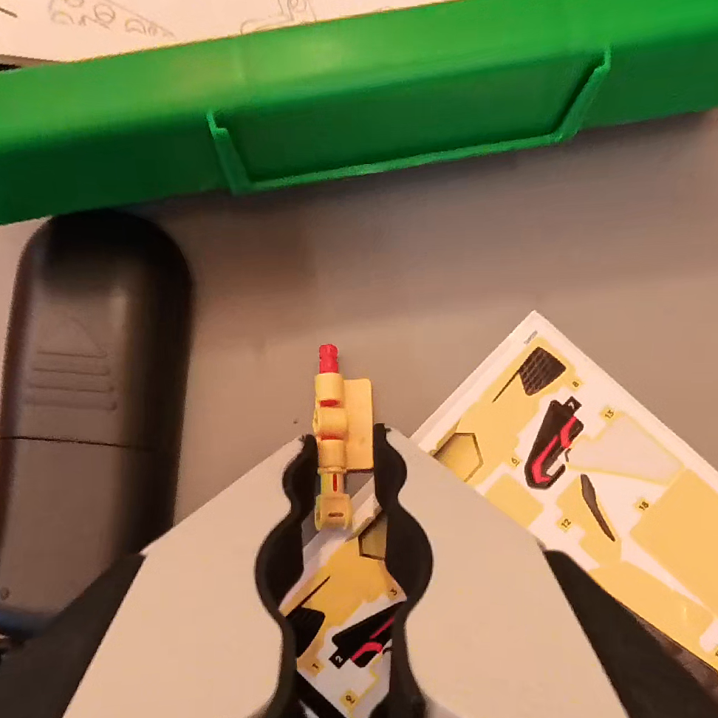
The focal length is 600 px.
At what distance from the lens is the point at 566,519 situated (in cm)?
14.9

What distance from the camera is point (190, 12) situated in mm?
151

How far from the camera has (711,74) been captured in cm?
14.2

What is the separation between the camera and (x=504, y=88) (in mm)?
134

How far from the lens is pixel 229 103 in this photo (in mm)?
126

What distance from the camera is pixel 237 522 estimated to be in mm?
97

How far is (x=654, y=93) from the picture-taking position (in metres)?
0.144

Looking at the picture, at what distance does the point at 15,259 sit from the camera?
0.560 feet
